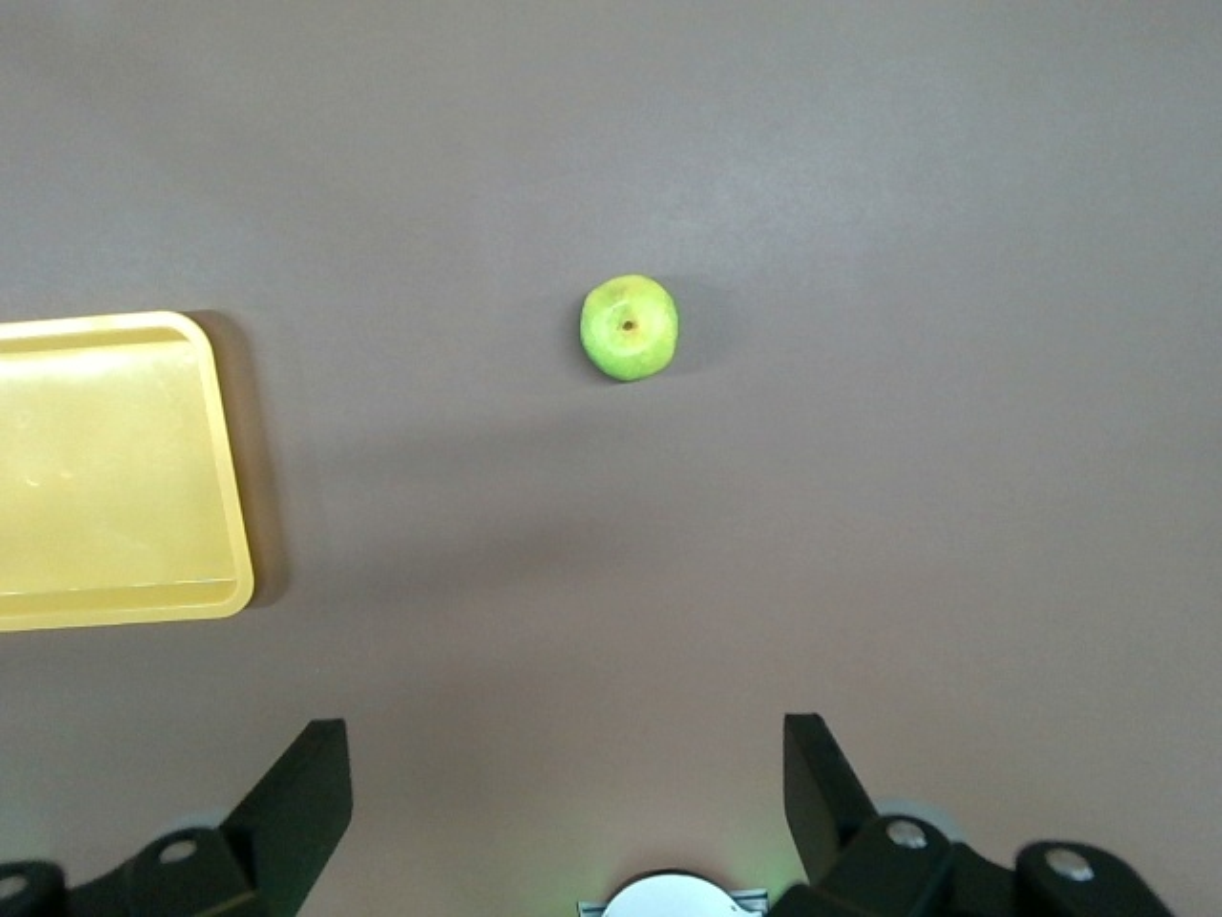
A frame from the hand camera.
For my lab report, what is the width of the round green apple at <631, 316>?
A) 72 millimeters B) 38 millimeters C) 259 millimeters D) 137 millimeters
A
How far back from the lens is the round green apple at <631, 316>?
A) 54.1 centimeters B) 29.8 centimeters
A
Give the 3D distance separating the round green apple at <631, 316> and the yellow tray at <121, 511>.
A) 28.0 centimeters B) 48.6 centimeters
B
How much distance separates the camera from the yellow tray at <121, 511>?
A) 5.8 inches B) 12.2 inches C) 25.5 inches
C
